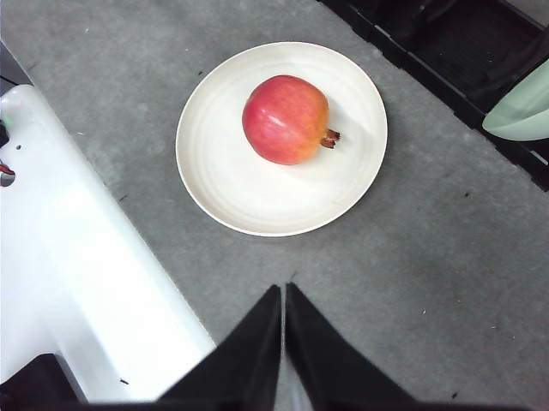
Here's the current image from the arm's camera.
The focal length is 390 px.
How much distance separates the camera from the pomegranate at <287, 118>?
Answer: 312 mm
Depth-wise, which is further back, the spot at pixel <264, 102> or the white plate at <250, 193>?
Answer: the white plate at <250, 193>
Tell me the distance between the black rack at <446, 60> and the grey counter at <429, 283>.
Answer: 221 mm
